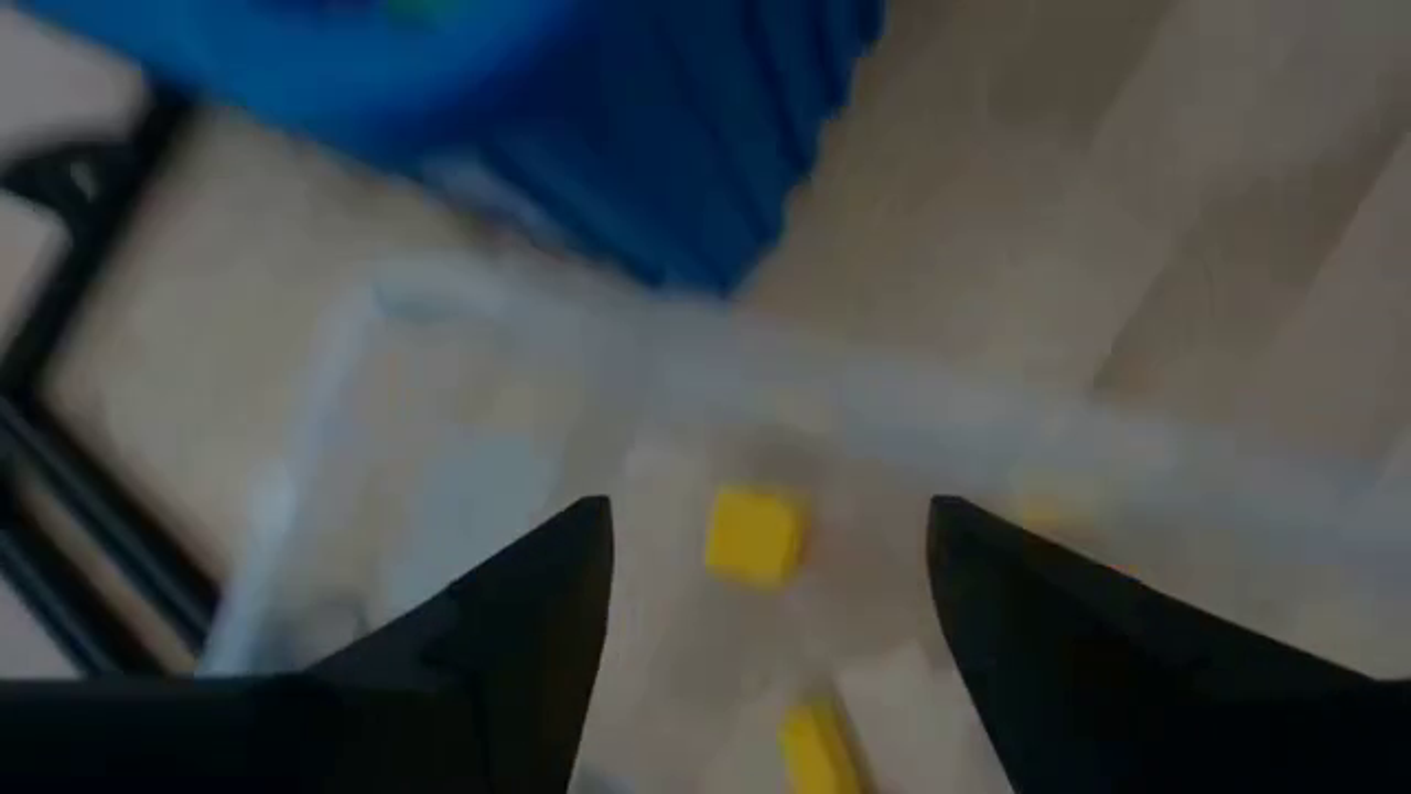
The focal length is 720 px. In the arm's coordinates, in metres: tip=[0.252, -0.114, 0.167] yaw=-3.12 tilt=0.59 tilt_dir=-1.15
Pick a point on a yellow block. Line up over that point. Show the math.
Yellow block: pixel (752, 537)
Going straight down, the gripper lands at: (855, 536)
Offset right in the image ≈ -0.038 m
Offset up in the image ≈ 0.001 m
Image right, in the arm's axes = (cos(yaw), sin(yaw)) = (cos(-3.12), sin(-3.12)) = (-1.000, -0.022)
Image up, in the arm's axes = (-sin(yaw), cos(yaw)) = (0.022, -1.000)
Move = offset right × image right + offset up × image up = -0.038 × (-1.000, -0.022) + 0.001 × (0.022, -1.000) = (0.038, 0.000) m
Goal = tip + move = (0.252, -0.114) + (0.038, 0.000) = (0.290, -0.114) m
Length of the move = √(0.038² + 0.000²) = 0.038 m
Lined up already (within 0.02 m)? 0.038 ≥ 0.02, so no
